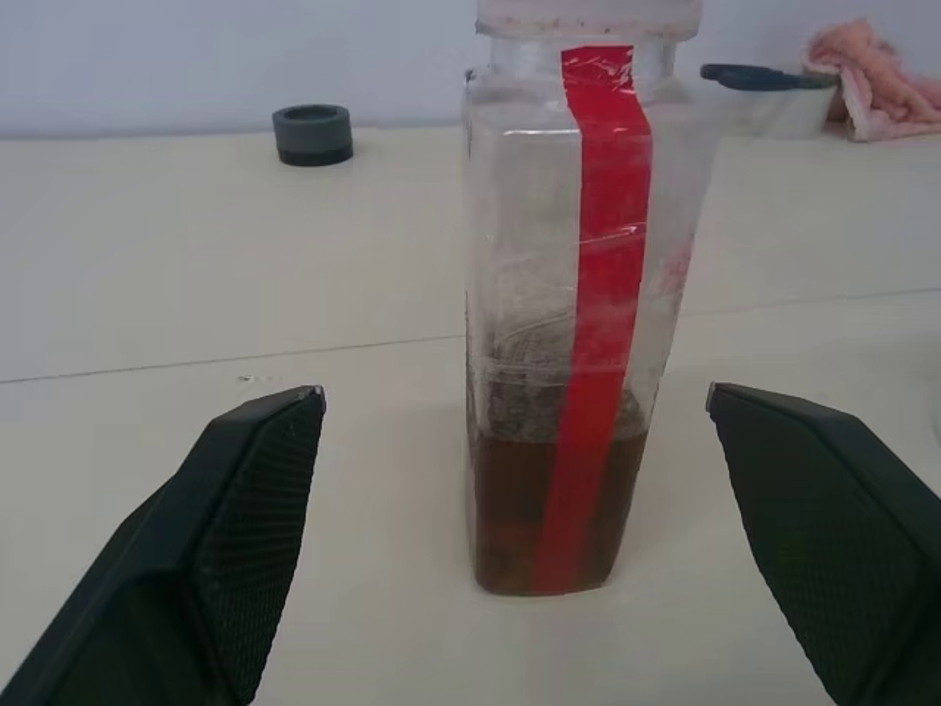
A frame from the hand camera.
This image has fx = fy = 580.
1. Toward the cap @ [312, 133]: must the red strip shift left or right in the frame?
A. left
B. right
A.
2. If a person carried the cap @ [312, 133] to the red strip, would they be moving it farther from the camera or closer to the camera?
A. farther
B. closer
B.
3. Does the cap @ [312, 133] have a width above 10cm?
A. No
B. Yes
A.
